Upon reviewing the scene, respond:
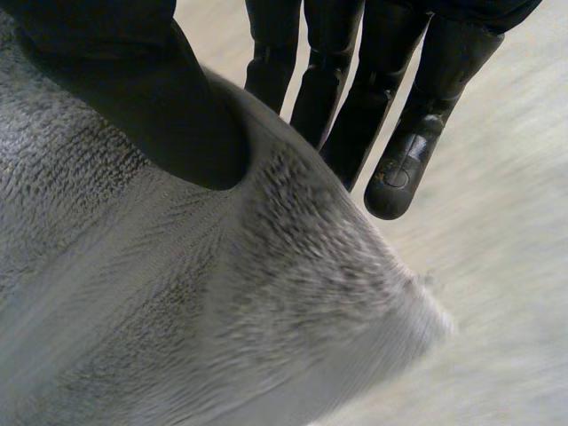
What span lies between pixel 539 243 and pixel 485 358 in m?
0.19

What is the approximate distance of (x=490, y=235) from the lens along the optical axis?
0.53m

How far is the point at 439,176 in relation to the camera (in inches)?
22.12

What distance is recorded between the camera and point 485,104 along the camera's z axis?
21.40 inches

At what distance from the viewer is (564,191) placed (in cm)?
50.2

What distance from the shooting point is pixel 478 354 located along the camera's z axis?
0.53 meters

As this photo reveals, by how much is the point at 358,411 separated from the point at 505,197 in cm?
42.4

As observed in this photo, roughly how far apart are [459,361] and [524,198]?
26.9cm

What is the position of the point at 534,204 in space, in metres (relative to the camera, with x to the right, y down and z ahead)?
(0.377, -0.008, 0.514)

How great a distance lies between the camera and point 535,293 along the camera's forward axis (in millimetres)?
508

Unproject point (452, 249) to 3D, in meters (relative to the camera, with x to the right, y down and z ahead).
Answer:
(0.271, 0.063, 0.550)

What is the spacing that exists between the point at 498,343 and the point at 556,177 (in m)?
0.26

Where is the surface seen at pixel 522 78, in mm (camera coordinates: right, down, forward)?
(368, -201, 528)

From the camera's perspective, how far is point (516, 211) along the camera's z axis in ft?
1.71

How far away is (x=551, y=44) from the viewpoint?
0.52 m

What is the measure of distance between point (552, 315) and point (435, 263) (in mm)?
170

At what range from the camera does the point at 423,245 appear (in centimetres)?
56.6

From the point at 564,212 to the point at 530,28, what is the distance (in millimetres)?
282
